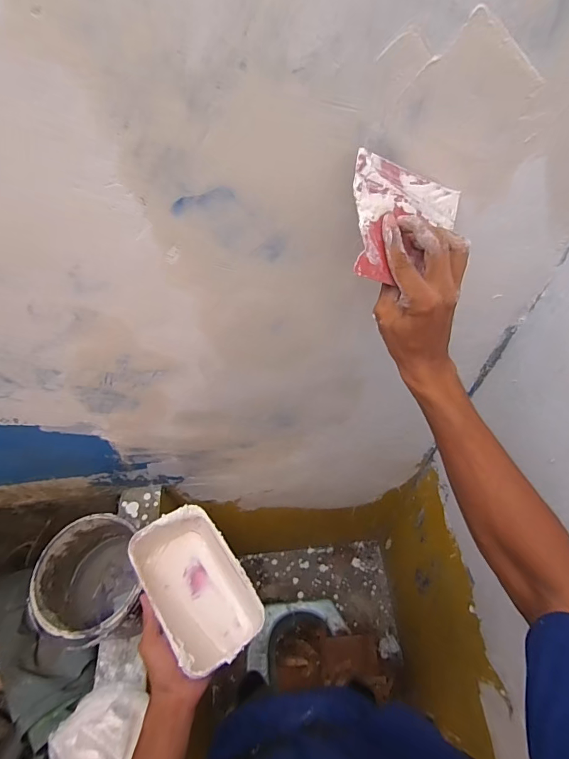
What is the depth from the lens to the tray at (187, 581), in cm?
53.6
